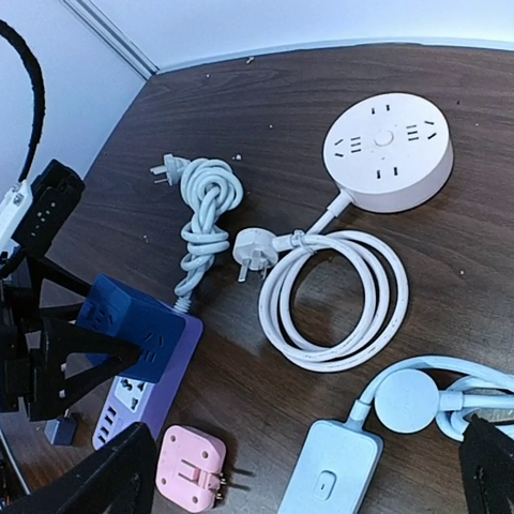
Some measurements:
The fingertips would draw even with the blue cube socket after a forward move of one hundred thirty-two millimetres.
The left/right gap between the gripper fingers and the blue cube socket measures one hundred thirty-one millimetres left.
